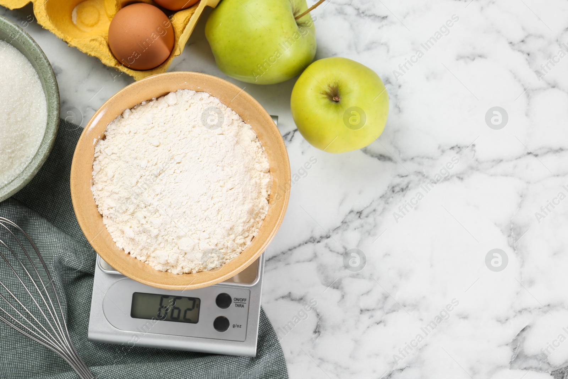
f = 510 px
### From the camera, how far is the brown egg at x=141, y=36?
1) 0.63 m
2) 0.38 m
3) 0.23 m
2) 0.38 m

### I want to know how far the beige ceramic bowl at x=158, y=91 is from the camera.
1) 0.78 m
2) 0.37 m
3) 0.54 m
2) 0.37 m

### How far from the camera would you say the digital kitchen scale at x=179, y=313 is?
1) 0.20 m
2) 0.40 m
2) 0.40 m

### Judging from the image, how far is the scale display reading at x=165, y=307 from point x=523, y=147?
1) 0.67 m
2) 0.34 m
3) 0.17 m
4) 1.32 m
2) 0.34 m

